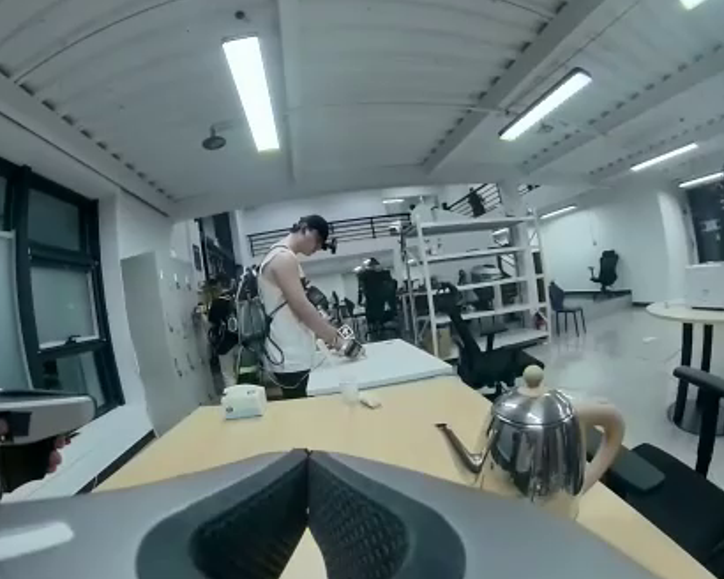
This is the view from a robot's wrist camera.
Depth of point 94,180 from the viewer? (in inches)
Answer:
Maybe 65.6 inches.
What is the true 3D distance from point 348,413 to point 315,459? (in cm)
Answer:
Just about 72.4 centimetres.
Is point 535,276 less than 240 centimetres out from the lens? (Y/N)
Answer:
N
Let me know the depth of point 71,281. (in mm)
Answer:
Point 71,281 sits about 1554 millimetres away.
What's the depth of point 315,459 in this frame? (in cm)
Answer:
The camera is 9.3 centimetres from point 315,459.
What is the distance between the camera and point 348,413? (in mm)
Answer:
I'd say 749 millimetres.
